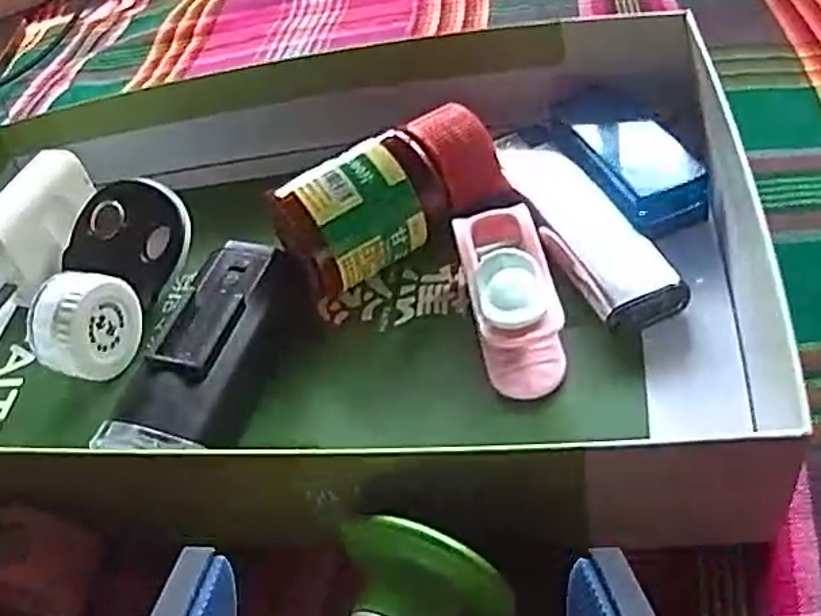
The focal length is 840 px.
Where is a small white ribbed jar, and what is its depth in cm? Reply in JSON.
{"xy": [87, 326], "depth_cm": 20.1}
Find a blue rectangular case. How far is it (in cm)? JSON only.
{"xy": [635, 156], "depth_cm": 20.4}
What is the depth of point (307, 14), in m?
0.355
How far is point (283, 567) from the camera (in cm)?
16.9
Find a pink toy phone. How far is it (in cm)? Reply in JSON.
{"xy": [506, 297], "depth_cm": 17.1}
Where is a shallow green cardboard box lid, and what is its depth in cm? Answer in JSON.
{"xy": [695, 493], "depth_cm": 13.4}
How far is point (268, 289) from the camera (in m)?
0.200
